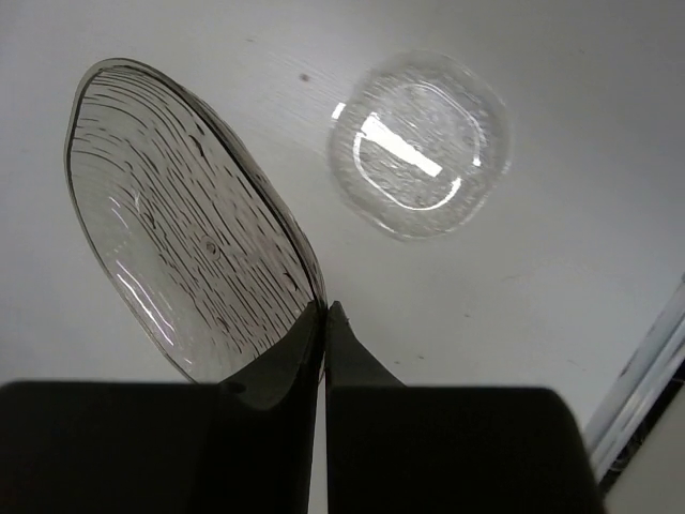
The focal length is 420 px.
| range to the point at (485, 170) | 36.7 cm |
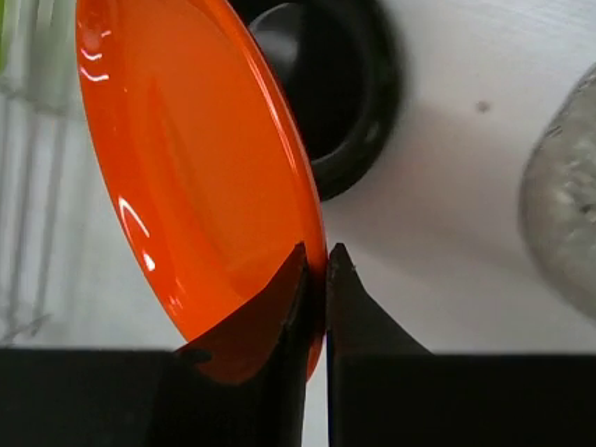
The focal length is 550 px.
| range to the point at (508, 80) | 27.1 cm |
